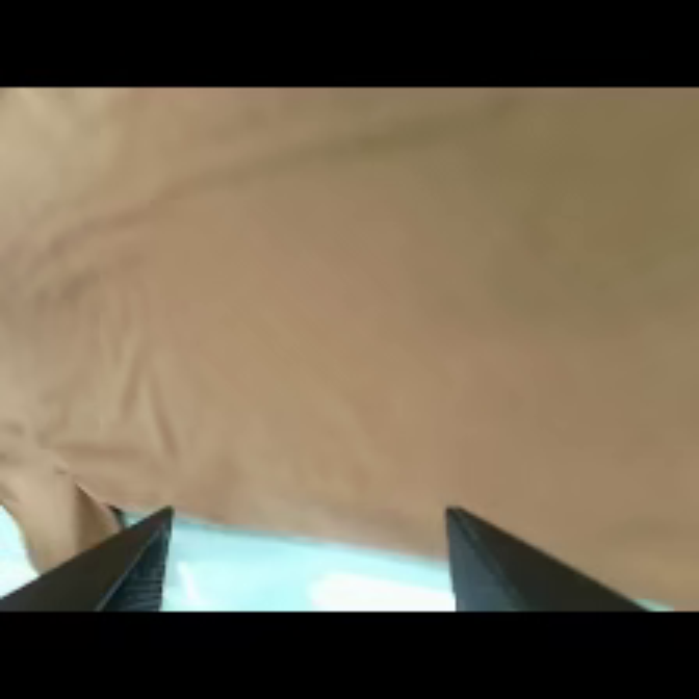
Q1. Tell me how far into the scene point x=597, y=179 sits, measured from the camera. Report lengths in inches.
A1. Maybe 8.3 inches.

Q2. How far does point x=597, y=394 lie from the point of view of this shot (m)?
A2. Approximately 0.226 metres.

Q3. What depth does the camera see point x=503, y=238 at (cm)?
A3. I'd say 23.6 centimetres.

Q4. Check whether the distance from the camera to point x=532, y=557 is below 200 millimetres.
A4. Yep

